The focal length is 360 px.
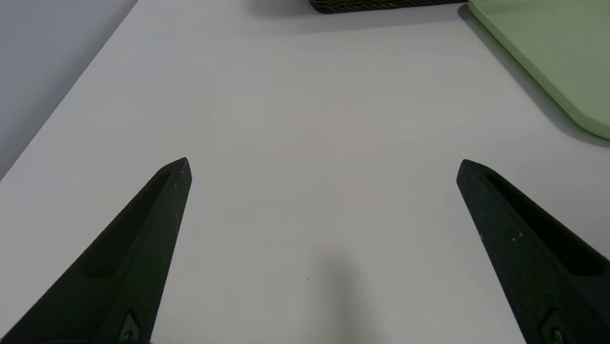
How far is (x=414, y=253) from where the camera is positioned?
202 millimetres

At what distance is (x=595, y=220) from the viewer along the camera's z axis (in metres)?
0.208

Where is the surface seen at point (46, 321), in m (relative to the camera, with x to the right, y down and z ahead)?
(-0.046, 0.027, 0.062)

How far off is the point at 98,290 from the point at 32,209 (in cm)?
23.7

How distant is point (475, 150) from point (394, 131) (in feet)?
0.190

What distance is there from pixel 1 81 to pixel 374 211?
0.334 metres

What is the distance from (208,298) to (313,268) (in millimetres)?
59

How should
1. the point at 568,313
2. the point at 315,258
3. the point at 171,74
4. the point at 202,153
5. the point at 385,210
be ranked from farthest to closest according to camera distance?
1. the point at 171,74
2. the point at 202,153
3. the point at 385,210
4. the point at 315,258
5. the point at 568,313

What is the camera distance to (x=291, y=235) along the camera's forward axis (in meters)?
0.217

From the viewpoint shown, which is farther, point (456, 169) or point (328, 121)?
point (328, 121)

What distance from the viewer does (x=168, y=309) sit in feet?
0.617

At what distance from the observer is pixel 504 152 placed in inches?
9.97

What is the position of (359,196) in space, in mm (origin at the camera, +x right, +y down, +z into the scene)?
(35, 16, 235)

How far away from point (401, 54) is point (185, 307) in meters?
0.299

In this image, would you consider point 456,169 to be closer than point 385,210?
No

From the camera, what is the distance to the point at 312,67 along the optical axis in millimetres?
356

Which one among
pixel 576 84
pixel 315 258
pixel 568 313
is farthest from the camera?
pixel 576 84

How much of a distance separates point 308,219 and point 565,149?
18.3 cm

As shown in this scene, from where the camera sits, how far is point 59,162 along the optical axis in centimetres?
28.4

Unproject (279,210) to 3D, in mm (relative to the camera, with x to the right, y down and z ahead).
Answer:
(-17, 24, 231)

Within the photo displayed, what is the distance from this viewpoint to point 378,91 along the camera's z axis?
31.9 centimetres

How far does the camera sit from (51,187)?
0.264 meters

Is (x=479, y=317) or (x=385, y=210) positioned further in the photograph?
(x=385, y=210)
